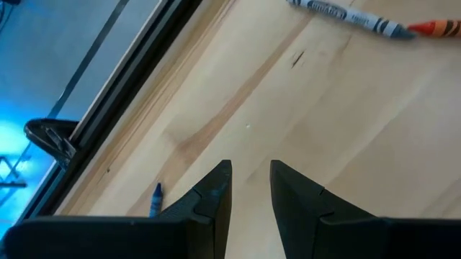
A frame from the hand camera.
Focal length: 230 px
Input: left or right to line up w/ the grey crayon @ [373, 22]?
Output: right
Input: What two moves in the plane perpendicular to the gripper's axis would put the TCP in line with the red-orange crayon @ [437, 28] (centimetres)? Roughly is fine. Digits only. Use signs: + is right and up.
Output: [11, 7]
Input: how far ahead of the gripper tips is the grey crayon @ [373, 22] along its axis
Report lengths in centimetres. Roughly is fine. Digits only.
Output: 7
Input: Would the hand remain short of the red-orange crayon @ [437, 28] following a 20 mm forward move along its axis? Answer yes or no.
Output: yes
